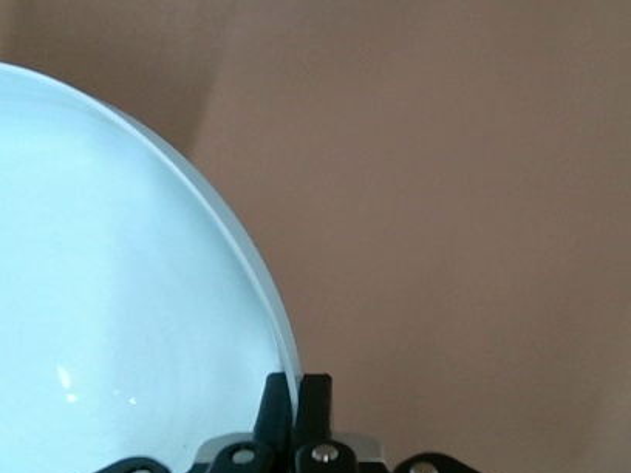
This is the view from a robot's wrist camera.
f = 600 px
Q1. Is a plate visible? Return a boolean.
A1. true

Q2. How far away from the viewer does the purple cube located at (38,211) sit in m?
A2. I'd need a view that shows the purple cube, and this one doesn't.

